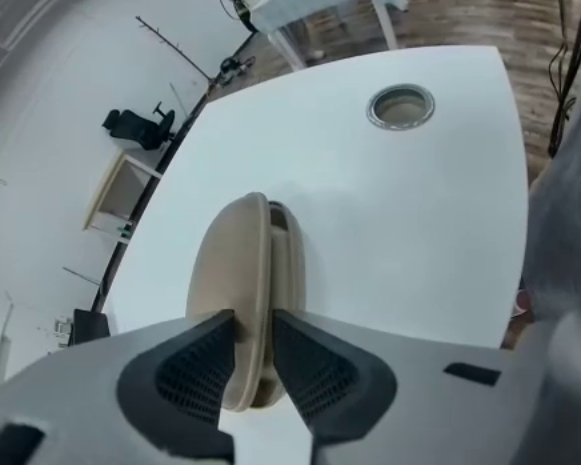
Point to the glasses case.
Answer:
(249, 287)

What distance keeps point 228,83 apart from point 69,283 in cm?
412.6

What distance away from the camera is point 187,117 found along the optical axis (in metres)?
2.740

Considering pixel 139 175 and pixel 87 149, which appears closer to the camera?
pixel 87 149

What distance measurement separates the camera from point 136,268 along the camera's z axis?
0.339 metres

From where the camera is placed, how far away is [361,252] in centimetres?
16.8

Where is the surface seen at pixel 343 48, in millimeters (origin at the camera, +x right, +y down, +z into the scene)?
(597, -1766, 1525)

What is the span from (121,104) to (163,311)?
3.366 meters

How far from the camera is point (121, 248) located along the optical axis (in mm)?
2529

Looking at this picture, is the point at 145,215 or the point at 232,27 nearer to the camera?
the point at 145,215

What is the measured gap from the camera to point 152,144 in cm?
211.1

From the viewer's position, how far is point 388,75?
0.673 feet

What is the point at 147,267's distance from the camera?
32.0 centimetres

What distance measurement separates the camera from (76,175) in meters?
1.779

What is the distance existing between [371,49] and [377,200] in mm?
2061

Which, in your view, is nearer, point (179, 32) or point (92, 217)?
point (92, 217)

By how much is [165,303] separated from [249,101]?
1.283 feet

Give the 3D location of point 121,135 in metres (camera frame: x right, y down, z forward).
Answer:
(-2.193, -1.277, 1.894)
